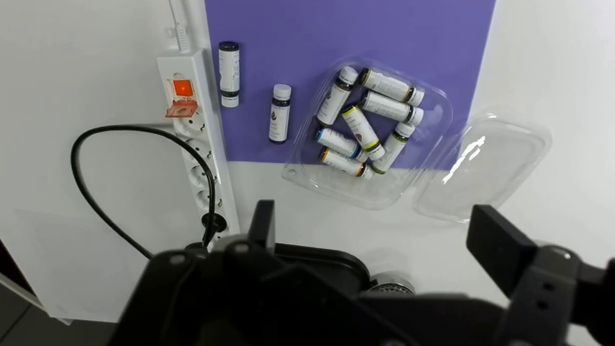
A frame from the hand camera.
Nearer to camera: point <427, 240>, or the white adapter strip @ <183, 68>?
the white adapter strip @ <183, 68>

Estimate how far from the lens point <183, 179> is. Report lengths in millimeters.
~570 millimeters

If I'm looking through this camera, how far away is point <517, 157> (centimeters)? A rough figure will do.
~50 centimeters

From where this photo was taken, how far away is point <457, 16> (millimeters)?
~406 millimeters

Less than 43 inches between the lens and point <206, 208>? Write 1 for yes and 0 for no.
1

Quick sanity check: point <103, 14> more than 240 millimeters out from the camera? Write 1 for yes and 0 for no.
1

